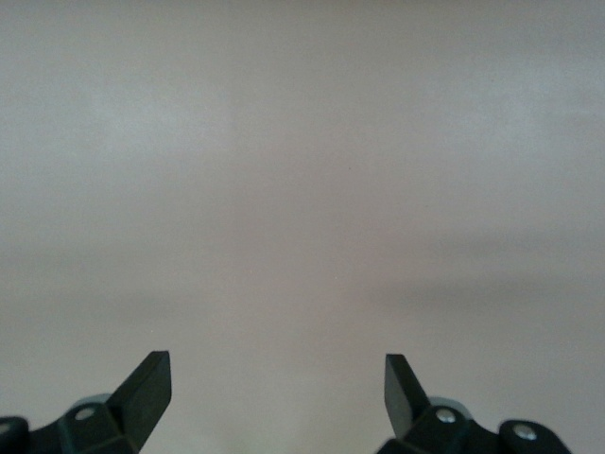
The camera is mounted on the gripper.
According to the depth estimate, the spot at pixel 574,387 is 584 mm from the camera.
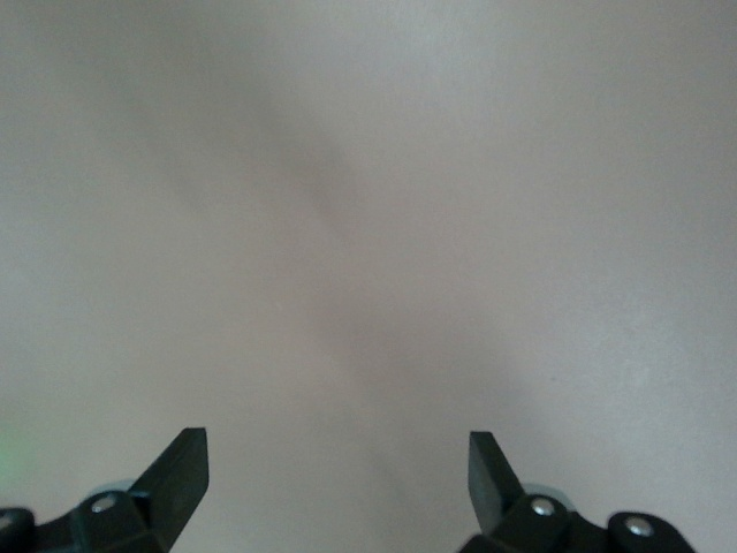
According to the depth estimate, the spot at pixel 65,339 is 389 mm from the camera.
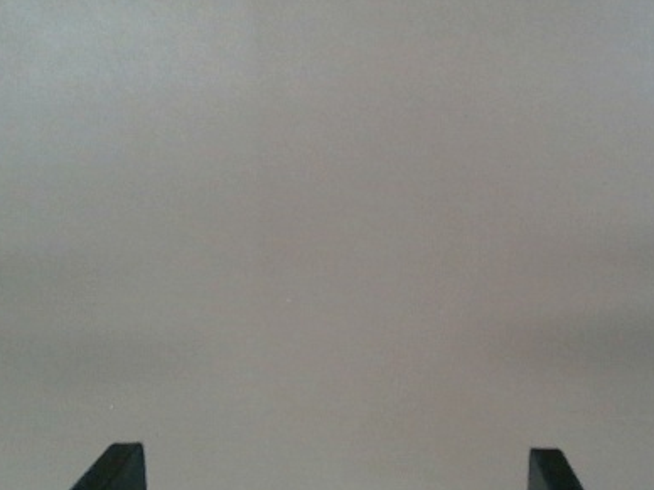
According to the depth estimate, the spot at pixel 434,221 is 547 mm from the camera.
